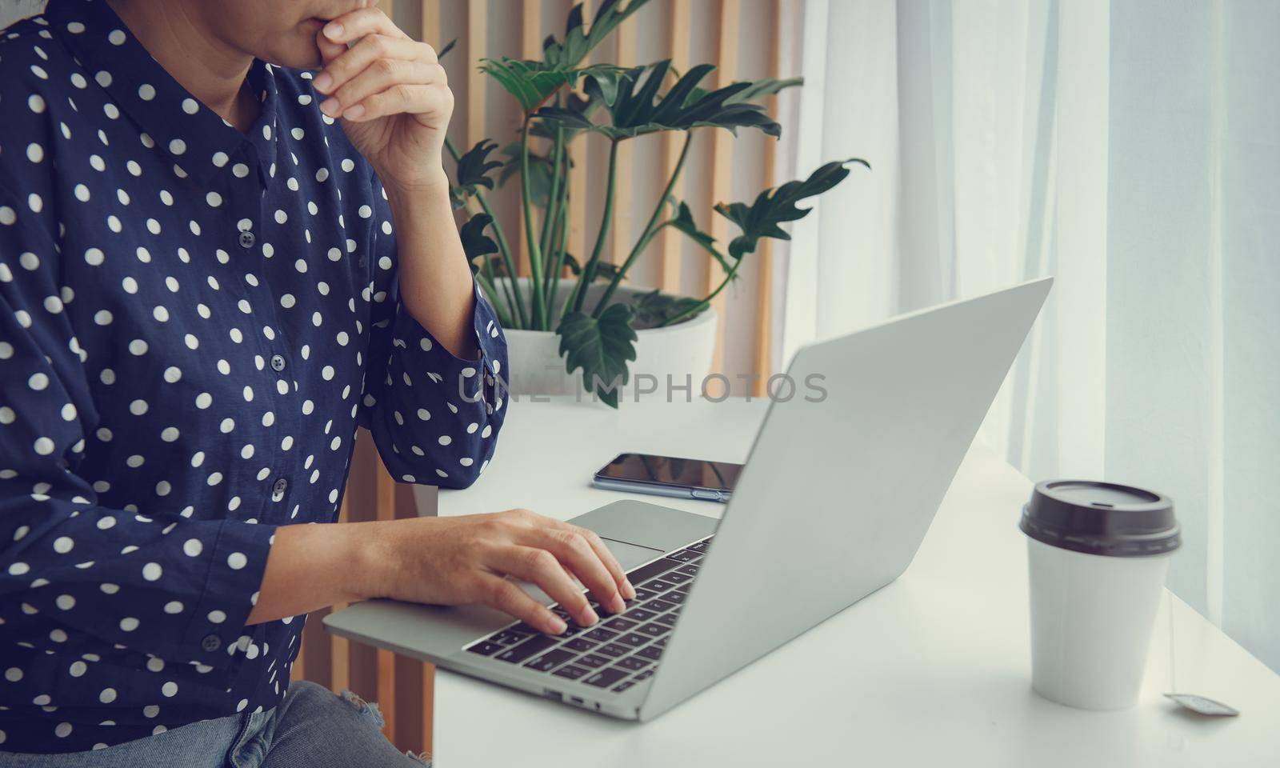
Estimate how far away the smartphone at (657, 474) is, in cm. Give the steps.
Edge pixels: (599, 469), (735, 484)
Real size across the line of sight: about 12.9 cm
Apparent size = sqrt((735 - 599)^2 + (484 - 469)^2) = 137 px
Focal length: about 1040 px
Depth = focal length * real size / apparent size = 1040 * 12.9 / 137 = 97.9 cm
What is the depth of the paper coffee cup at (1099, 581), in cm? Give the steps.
Edge pixels: (1099, 481), (1099, 711)
Real size across the line of sight: about 12.3 cm
Apparent size = 711 - 481 = 230 px
Depth = focal length * real size / apparent size = 1040 * 12.3 / 230 = 55.6 cm
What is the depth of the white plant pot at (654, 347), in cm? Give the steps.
Edge pixels: (504, 331), (716, 346)
Real size across the line of sight: about 29.5 cm
Apparent size = sqrt((716 - 504)^2 + (346 - 331)^2) = 213 px
Depth = focal length * real size / apparent size = 1040 * 29.5 / 213 = 144.0 cm
